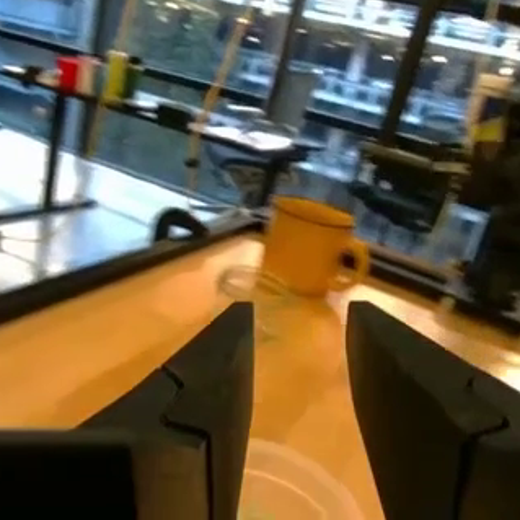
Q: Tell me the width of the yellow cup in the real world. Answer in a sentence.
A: The estimated width of the yellow cup is 128 mm.
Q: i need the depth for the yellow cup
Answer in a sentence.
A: The depth of the yellow cup is 618 mm.
